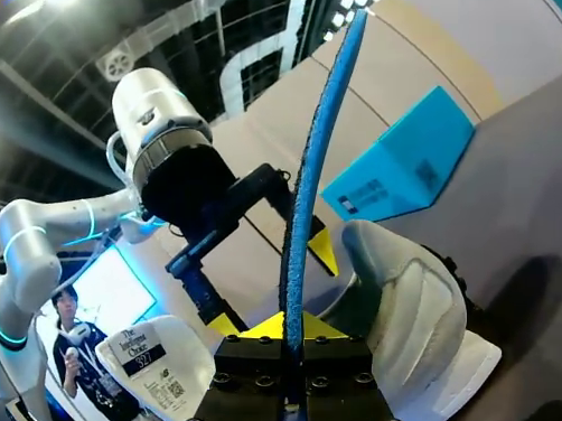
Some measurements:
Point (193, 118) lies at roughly 21.7 centimetres from the camera.
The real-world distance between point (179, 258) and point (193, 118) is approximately 13.8 centimetres.
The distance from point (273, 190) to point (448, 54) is 240.0 centimetres.
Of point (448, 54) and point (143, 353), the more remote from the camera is point (448, 54).
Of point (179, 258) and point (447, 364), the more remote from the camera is point (179, 258).
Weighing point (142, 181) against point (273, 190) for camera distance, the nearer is point (142, 181).
